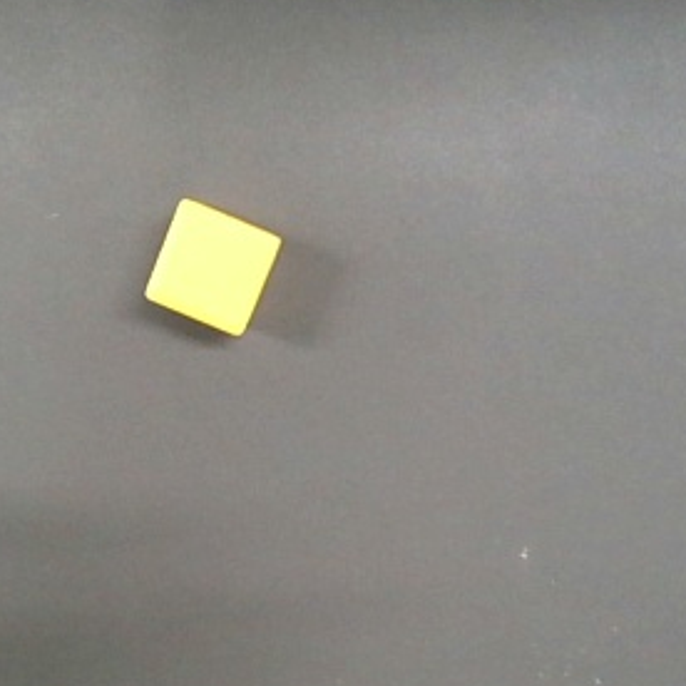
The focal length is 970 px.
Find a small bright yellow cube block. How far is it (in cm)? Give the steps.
Position in the image: (212, 264)
Edge pixels: (191, 316), (233, 217)
Span in pixels = √((233 − 191)² + (316 − 217)²) = 108 px
Physical span ≈ 5.0 cm
Depth = focal length × physical span ÷ span in pixels = 970 × 5.0 ÷ 108 = 44.9 cm
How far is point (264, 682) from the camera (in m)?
0.545
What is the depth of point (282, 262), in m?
0.498
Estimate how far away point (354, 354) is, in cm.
50.7
